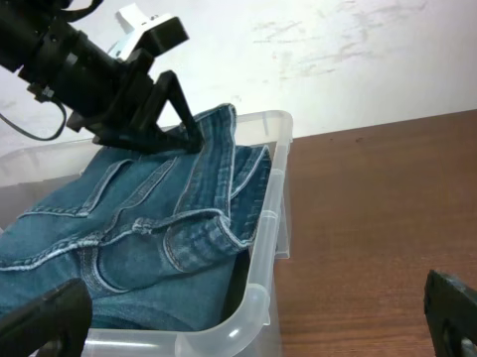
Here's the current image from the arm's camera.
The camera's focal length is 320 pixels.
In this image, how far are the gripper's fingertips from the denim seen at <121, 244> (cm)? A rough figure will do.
15 centimeters
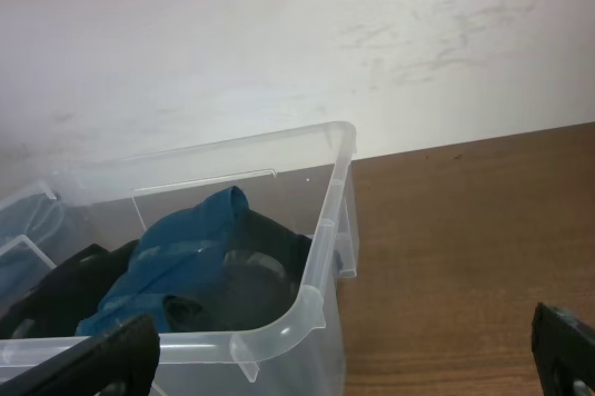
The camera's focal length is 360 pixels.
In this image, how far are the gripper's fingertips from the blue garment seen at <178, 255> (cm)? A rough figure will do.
28 centimeters
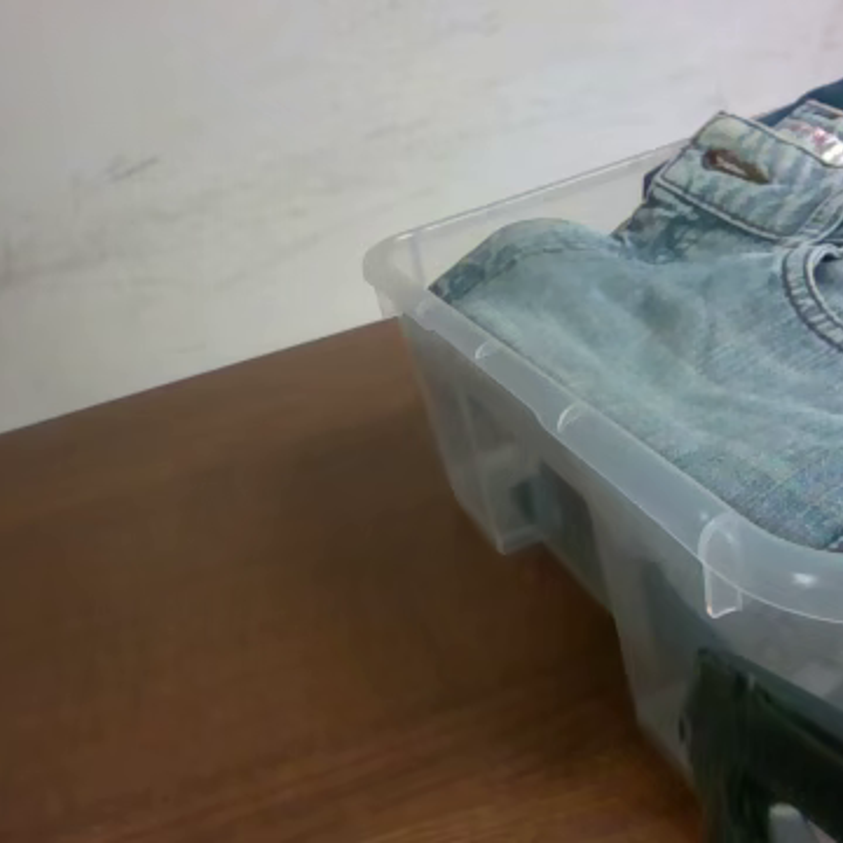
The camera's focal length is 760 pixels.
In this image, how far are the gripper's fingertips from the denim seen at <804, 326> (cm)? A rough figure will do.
23 centimeters
